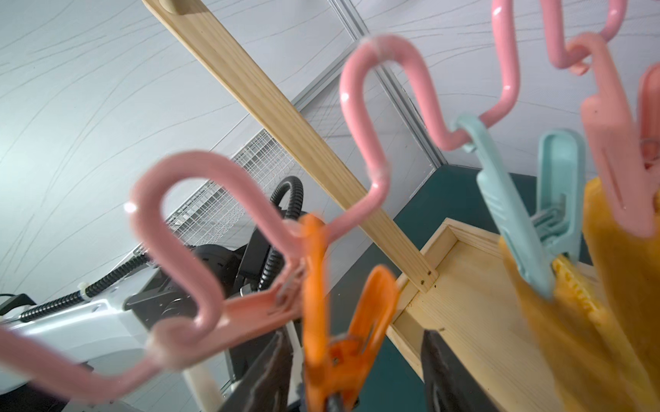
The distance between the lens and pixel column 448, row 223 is fifty centimetres.
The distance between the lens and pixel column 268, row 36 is sixty centimetres.
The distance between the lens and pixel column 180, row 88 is fifty-eight centimetres.
